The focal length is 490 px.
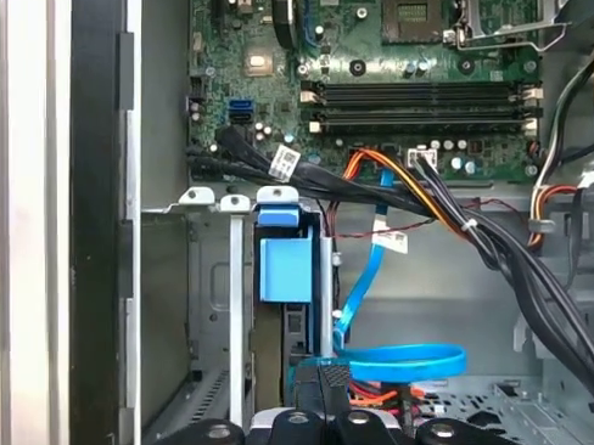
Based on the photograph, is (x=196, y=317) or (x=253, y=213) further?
(x=196, y=317)

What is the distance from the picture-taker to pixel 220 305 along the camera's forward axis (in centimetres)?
36.2

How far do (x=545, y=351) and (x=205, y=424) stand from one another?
0.247m

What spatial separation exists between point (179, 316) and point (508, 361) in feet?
0.775

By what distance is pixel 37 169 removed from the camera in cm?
37.1

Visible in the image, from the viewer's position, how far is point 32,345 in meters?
0.374

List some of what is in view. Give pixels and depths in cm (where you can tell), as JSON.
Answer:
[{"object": "motherboard", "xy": [388, 39], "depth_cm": 33.3}, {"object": "looped blue cable", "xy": [394, 361]}]

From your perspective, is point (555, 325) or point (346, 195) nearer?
point (555, 325)

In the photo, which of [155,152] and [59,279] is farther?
[59,279]

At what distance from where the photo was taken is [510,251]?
26.9 cm

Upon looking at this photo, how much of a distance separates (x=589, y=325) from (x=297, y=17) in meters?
0.284

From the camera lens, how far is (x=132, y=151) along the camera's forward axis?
193 mm

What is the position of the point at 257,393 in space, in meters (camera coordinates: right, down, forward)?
(-0.017, 0.073, 0.209)

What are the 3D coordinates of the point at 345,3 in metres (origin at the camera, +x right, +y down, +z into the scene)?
(0.034, -0.156, 0.336)

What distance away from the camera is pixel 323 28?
32.9 centimetres

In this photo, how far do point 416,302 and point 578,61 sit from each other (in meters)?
0.205

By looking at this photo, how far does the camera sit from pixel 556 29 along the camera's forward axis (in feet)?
1.003

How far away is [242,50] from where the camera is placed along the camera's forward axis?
1.117 feet
